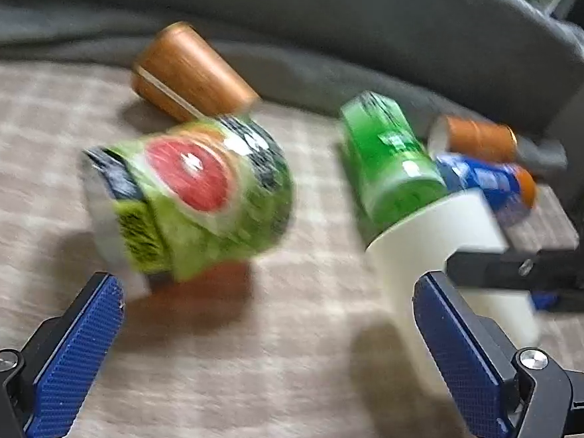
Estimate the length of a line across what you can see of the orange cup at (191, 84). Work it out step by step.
Real size ~ 6.2 cm
Endpoints: (163, 113), (220, 55)
Size in the image = sqrt((220 - 163)**2 + (113 - 55)**2) = 81 px
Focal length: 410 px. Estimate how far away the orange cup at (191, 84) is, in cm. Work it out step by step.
Distance from the camera = focal length * real size / size in the image = 410 * 6.2 / 81 = 31.4 cm
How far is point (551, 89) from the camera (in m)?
0.467
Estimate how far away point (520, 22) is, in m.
0.395
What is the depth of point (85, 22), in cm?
32.4
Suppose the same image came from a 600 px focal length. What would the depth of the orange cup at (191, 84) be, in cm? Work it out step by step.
Distance from the camera = focal length * real size / size in the image = 600 * 6.2 / 81 = 45.9 cm
